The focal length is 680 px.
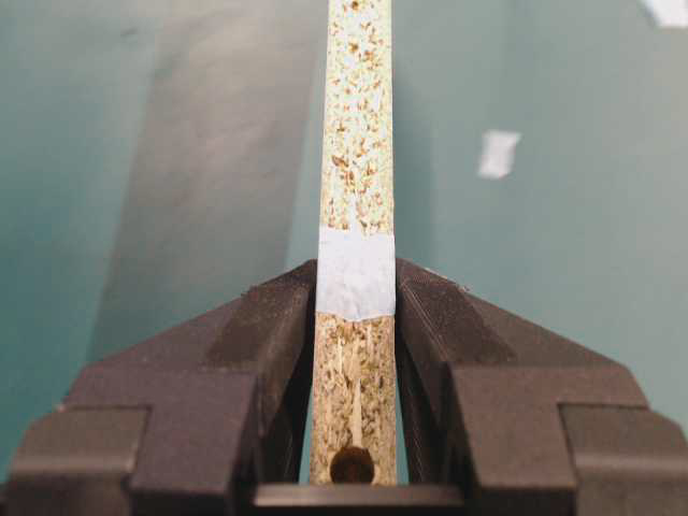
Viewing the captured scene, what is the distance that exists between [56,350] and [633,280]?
209 millimetres

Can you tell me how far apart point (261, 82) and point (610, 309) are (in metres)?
0.159

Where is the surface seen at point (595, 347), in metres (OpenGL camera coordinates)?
(0.094, -0.033, -0.245)

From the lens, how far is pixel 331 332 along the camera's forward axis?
0.420ft

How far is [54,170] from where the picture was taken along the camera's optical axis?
0.256 meters

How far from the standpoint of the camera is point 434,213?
0.863 feet

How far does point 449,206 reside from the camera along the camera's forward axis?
0.264m

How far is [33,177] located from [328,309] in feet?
0.562

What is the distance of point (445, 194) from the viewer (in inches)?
10.48

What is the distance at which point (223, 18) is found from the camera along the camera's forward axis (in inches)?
11.03

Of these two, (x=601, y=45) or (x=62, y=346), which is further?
(x=601, y=45)

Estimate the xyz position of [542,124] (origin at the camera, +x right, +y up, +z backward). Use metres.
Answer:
(0.085, 0.053, -0.278)

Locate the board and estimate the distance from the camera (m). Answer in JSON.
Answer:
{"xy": [357, 151], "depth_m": 0.141}

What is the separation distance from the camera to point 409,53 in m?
0.289

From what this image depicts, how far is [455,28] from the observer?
0.293 m

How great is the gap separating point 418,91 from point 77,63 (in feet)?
0.452

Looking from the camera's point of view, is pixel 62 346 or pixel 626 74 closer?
pixel 62 346
